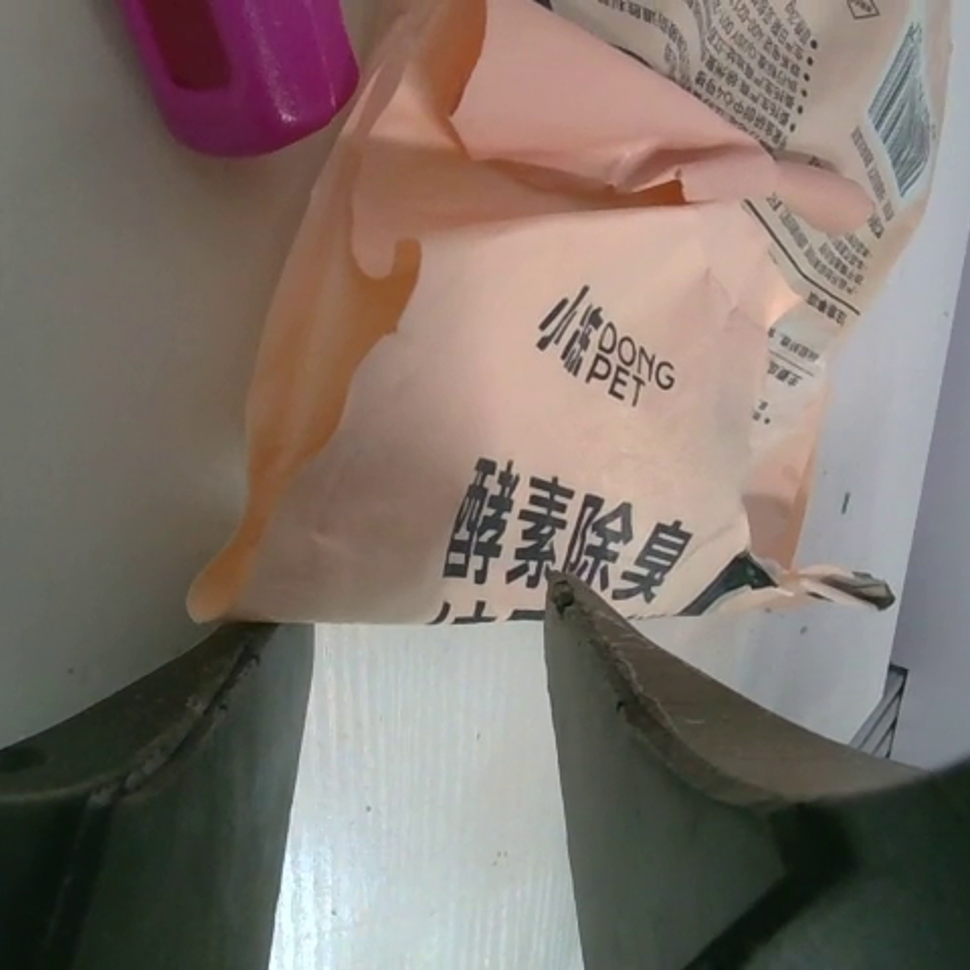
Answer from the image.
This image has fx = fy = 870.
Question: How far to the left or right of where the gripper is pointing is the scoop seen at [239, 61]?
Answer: 2.1 cm left

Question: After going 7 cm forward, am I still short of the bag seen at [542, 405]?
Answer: No

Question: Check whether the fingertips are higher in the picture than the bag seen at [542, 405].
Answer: No

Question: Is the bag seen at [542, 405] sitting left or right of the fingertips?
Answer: Right

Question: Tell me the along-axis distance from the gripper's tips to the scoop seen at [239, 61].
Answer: 2.4 cm

